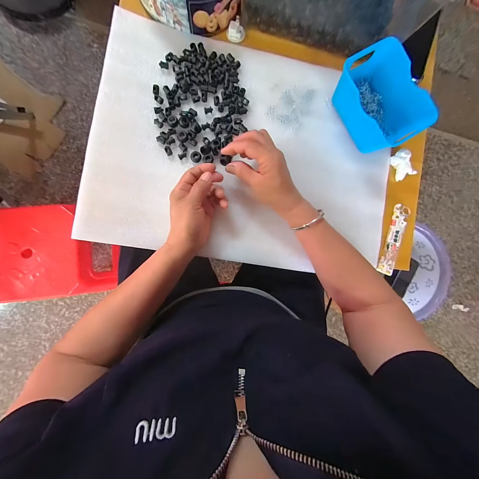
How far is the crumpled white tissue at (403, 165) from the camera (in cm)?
38.6
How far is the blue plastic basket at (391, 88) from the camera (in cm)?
34.1
